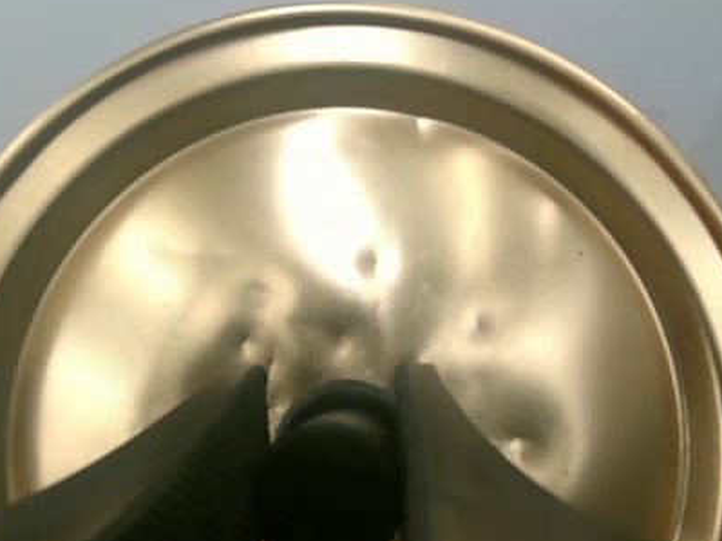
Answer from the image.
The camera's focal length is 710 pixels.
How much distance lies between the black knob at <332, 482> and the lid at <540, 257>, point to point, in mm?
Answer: ~61 millimetres
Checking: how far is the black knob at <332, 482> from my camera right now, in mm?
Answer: ~112 millimetres
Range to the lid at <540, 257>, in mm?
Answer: ~141 millimetres
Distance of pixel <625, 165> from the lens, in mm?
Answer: ~131 millimetres
